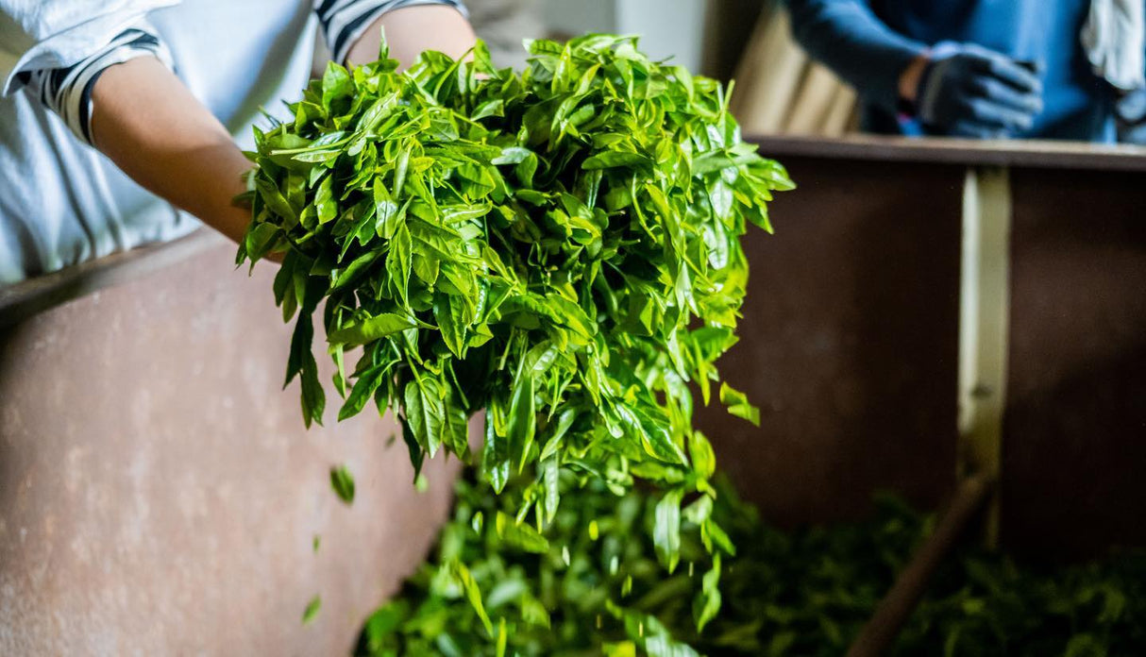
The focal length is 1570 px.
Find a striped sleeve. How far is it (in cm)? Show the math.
Location: (85, 75)
Opposite edges: (44, 106), (155, 36)
Size in the image = √((155 - 44)² + (106 - 36)²) = 131 px
Real size ≈ 11.1 cm
Depth = focal length · real size / size in the image = 1570 · 11.1 / 131 = 133.0 cm
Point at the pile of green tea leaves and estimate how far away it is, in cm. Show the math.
Location: (518, 261)
Opposite edges: (257, 145), (756, 412)
Size in the image = √((756 - 257)² + (412 - 145)²) = 566 px
Real size ≈ 45.8 cm
Depth = focal length · real size / size in the image = 1570 · 45.8 / 566 = 127.0 cm
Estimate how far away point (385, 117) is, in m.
1.227
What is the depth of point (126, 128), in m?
1.316
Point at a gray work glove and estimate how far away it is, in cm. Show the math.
Location: (976, 92)
Opposite edges: (919, 85), (1042, 102)
Size in the image = √((1042 - 919)² + (102 - 85)²) = 124 px
Real size ≈ 17.0 cm
Depth = focal length · real size / size in the image = 1570 · 17.0 / 124 = 215.2 cm
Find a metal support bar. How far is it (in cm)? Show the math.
Location: (984, 328)
Opposite edges: (986, 166), (986, 541)
Size in the image = 541 - 166 = 375 px
Real size ≈ 47.8 cm
Depth = focal length · real size / size in the image = 1570 · 47.8 / 375 = 200.1 cm
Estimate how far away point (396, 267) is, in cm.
118.0
